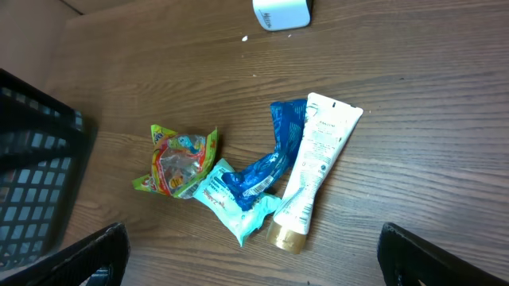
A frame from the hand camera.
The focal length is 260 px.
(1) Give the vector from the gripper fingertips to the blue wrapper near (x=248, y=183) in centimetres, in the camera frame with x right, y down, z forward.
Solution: [-0.5, 2.2, 25.8]
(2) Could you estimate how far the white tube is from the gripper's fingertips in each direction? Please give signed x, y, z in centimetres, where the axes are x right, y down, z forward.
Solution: [11.1, -7.0, 25.8]
